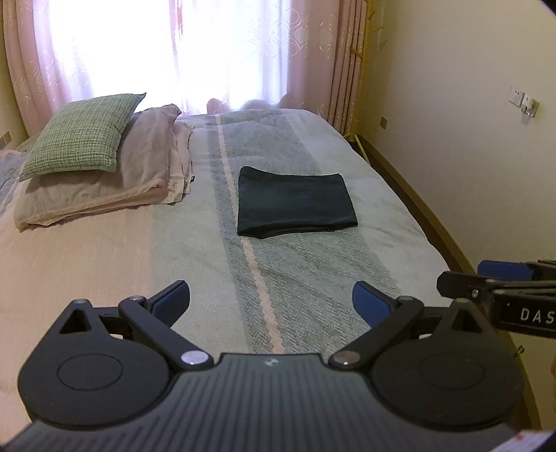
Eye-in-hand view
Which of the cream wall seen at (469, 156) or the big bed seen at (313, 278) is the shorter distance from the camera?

big bed

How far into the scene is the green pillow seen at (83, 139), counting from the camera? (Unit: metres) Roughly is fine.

0.64

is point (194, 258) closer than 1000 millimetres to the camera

yep

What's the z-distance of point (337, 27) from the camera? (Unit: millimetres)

1410

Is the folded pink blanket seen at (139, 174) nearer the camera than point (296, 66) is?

yep

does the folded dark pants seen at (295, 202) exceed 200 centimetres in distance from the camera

nope

